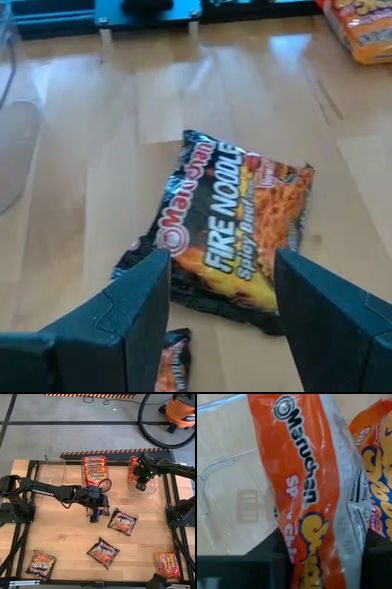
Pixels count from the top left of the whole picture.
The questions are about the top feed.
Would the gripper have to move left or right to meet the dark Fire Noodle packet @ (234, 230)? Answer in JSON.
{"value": "right"}
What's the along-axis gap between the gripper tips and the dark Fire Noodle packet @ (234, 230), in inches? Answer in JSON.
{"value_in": 4.9}
